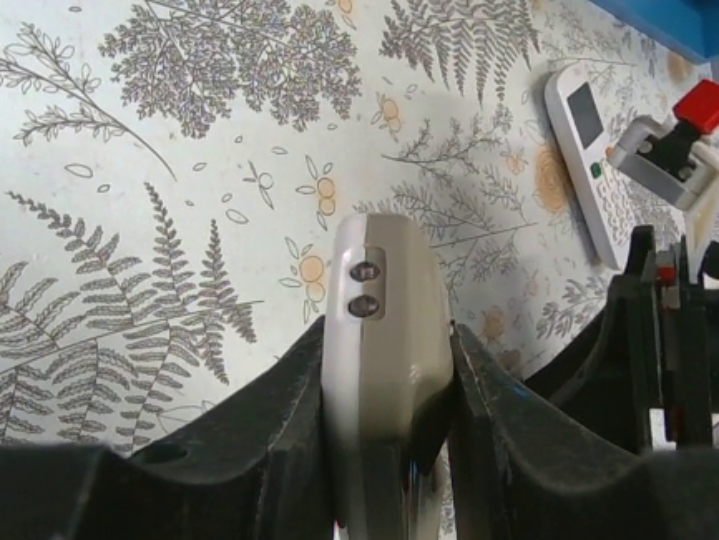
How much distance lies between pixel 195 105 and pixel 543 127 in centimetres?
25.3

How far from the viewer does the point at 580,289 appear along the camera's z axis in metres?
0.437

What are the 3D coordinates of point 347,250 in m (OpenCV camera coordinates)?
(-0.002, -0.004, 0.119)

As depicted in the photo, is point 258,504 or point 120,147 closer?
point 258,504

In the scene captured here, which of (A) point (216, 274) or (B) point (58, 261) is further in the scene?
(A) point (216, 274)

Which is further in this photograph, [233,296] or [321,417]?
[233,296]

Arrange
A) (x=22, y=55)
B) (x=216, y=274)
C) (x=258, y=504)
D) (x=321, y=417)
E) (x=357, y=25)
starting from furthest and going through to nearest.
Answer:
(x=357, y=25) > (x=216, y=274) > (x=22, y=55) > (x=321, y=417) > (x=258, y=504)

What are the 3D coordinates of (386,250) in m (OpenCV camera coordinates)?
(0.005, -0.004, 0.118)

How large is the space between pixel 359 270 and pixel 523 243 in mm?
294

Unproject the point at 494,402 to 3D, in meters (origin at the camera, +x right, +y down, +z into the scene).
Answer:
(0.020, 0.019, 0.094)

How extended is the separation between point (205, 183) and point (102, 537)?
0.216 meters

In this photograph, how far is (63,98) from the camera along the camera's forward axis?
0.212 metres

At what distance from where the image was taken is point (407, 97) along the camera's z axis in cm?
32.7

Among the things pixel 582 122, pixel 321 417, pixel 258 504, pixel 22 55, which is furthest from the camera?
pixel 582 122

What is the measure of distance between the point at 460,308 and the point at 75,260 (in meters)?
0.197

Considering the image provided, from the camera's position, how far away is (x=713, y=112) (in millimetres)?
244

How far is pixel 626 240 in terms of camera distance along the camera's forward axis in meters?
0.444

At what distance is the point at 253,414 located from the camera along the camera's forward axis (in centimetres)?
9.2

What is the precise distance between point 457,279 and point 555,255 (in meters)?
0.104

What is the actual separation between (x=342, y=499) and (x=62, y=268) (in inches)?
5.43

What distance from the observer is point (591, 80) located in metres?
0.470

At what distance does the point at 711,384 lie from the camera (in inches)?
10.27

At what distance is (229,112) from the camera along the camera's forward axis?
0.255 metres
